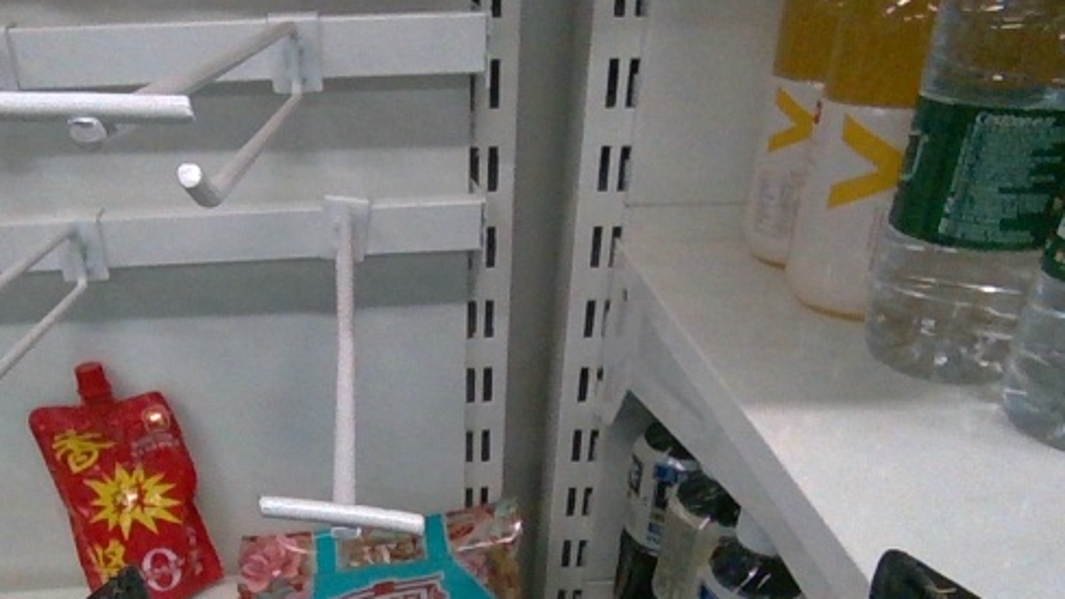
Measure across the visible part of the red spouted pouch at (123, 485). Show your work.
Real size ≈ 8.7 cm
Opposite edges: (67, 507), (193, 460)
Size in the image = √((193 − 67)² + (507 − 460)²) = 134 px
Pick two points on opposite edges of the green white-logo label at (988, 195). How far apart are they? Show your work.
Real size ≈ 5.4 cm
Opposite edges: (984, 250), (995, 106)
Size in the image = √((995 − 984)² + (250 − 106)²) = 144 px
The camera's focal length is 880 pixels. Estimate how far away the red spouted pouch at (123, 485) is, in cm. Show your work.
Distance from the camera = focal length × real size / size in the image = 880 × 8.7 / 134 = 57.1 cm
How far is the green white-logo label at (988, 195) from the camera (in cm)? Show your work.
Distance from the camera = focal length × real size / size in the image = 880 × 5.4 / 144 = 33.0 cm
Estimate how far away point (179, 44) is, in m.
0.428
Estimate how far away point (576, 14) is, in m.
0.491
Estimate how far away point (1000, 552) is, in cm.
28.2
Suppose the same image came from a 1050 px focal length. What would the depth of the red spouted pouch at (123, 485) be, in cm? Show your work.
Distance from the camera = focal length × real size / size in the image = 1050 × 8.7 / 134 = 68.2 cm
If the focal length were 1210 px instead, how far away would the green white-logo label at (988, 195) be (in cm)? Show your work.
Distance from the camera = focal length × real size / size in the image = 1210 × 5.4 / 144 = 45.4 cm
